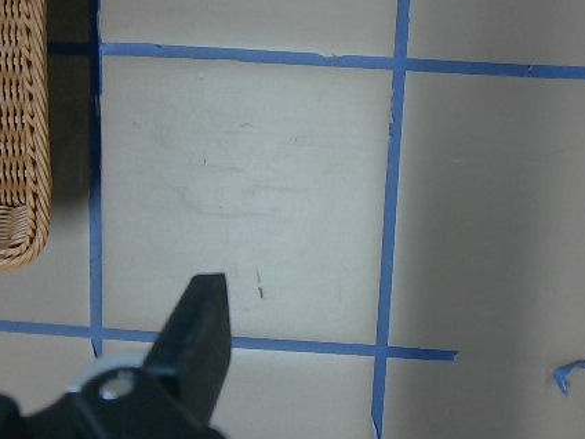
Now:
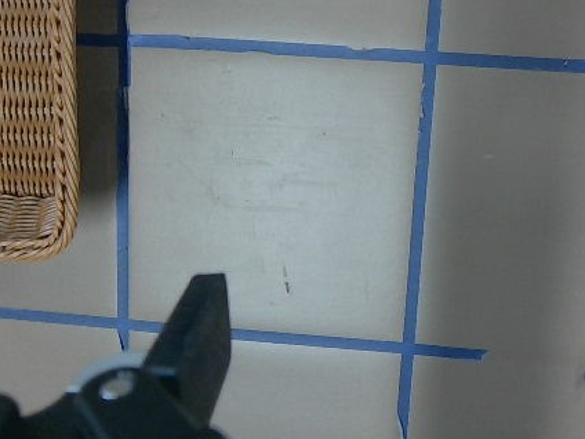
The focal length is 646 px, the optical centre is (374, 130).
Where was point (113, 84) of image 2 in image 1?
[85, 93]
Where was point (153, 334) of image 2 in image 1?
[129, 341]
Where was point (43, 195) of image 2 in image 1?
[14, 204]
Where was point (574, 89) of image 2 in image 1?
[540, 93]
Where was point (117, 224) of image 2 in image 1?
[90, 232]
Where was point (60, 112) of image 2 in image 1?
[31, 120]
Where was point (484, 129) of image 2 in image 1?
[453, 133]
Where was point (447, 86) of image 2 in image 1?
[416, 92]
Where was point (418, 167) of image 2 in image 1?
[389, 172]
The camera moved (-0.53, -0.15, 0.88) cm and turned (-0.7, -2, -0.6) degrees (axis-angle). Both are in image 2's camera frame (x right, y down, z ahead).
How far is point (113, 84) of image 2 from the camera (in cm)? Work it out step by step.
In image 1: (85, 93)
Lens distortion: small
Without the rotation = (85, 93) rotated by (0.7, 2, 0.6) degrees = (112, 83)
Shift in x = 112 − 113 = -1 px, too small to triangulate
Estimated depth ≈ 50.3 cm
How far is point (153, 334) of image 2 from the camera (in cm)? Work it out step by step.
In image 1: (129, 341)
Lens distortion: small
Without the rotation = (129, 341) rotated by (0.7, 2, 0.6) degrees = (153, 327)
Shift in y = 327 − 334 = -7 px, too small to triangulate
Estimated depth ≈ 53.5 cm
